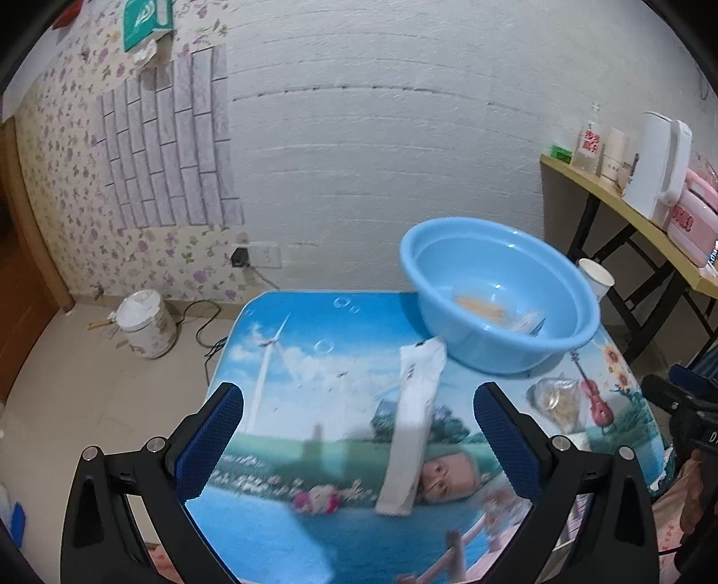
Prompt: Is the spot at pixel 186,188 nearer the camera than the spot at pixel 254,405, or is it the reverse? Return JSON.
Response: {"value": "spot at pixel 254,405"}

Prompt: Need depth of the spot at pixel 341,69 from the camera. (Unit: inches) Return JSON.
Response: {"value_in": 19.8}

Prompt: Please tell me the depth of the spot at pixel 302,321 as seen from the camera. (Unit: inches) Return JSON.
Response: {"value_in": 13.7}

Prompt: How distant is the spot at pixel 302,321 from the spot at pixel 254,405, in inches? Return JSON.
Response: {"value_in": 5.1}

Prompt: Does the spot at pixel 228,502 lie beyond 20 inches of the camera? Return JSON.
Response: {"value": false}

